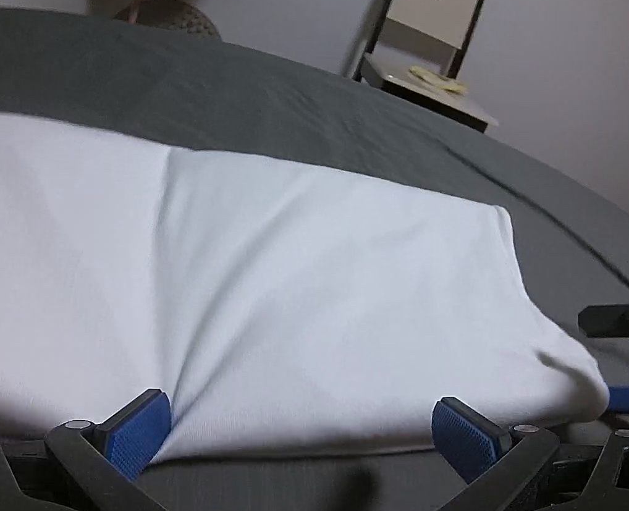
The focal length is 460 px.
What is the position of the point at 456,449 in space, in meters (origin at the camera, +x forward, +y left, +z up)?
(0.118, -0.040, -0.053)

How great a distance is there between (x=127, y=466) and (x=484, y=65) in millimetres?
1909

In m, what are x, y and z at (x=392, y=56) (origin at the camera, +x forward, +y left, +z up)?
(1.613, -0.293, 0.742)

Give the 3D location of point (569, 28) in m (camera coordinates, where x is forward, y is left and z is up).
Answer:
(1.566, -1.058, 0.960)

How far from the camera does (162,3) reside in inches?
55.65

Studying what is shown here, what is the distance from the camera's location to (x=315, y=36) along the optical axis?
159.9 centimetres

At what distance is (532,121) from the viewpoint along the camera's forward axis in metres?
1.790

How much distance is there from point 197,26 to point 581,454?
1.757m

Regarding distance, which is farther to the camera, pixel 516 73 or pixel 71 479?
pixel 516 73

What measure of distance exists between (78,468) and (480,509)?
7.3 cm

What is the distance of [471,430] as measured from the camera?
0.111 meters

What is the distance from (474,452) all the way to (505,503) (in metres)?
0.043

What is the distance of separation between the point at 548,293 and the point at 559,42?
5.863 ft

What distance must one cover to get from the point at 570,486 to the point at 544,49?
1.999m

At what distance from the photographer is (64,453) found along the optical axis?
78 mm

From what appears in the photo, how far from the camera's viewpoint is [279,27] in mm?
1574

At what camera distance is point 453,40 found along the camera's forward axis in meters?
1.563

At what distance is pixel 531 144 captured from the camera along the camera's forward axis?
1.847 meters

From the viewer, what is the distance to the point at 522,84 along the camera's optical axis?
1705 millimetres
